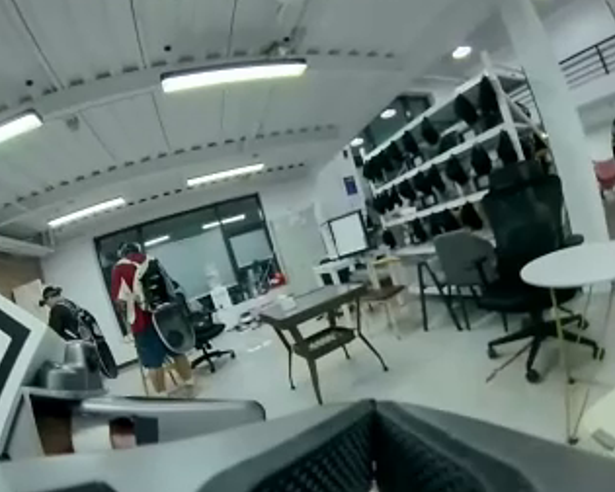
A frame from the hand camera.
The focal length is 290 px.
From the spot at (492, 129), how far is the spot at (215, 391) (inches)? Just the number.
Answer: 126.1
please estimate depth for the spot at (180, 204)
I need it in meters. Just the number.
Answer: 5.392
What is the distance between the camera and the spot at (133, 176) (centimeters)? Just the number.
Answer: 382.2
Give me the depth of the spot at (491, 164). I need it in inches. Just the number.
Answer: 73.6
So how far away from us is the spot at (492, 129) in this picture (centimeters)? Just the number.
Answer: 171.7
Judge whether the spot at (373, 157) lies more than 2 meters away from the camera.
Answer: yes
